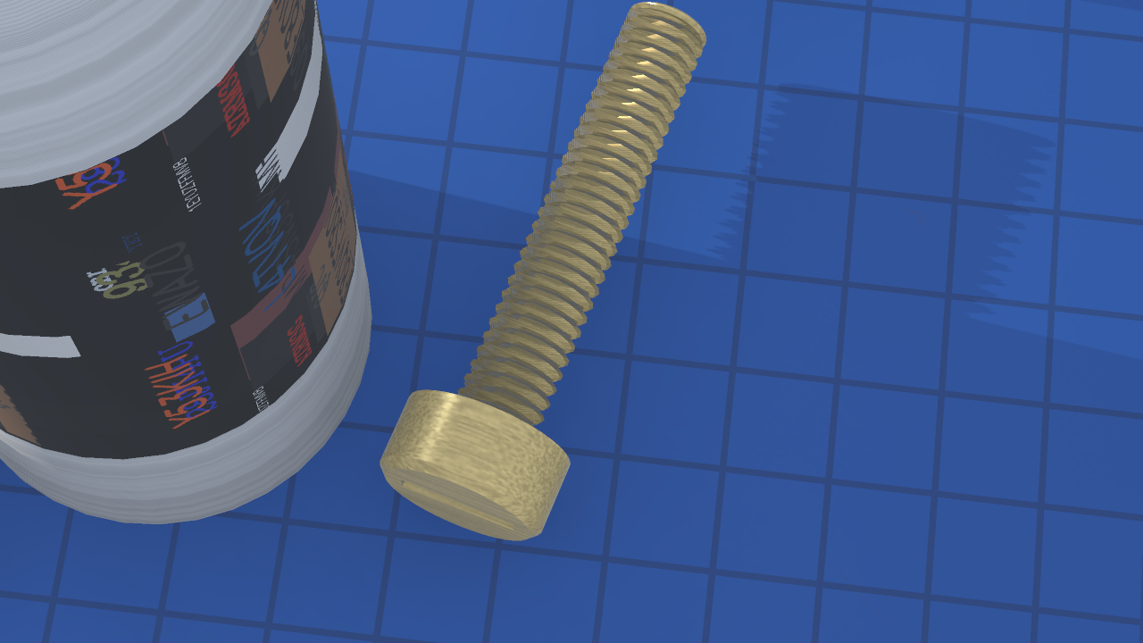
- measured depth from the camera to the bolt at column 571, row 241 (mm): 429
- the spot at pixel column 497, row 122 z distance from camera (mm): 460
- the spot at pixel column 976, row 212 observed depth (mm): 455
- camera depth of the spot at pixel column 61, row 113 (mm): 278
